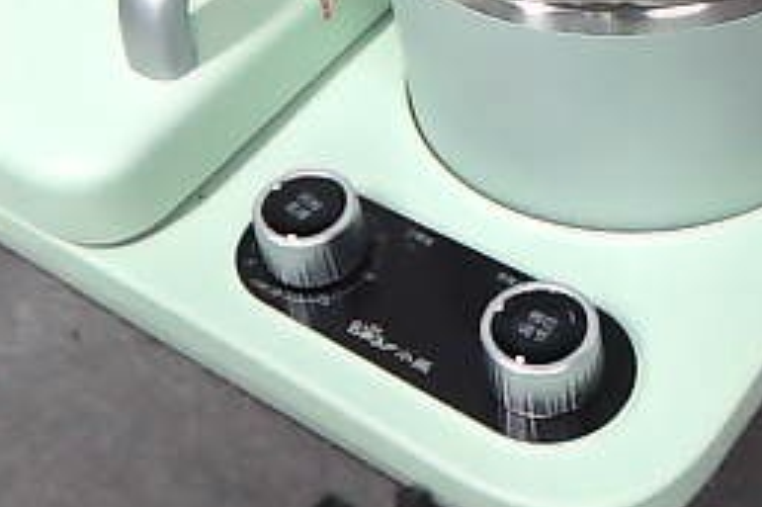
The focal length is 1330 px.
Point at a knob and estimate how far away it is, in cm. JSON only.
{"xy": [538, 327], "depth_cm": 36.3}
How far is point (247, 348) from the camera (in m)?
0.396
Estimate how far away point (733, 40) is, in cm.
35.1
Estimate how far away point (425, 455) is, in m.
0.364
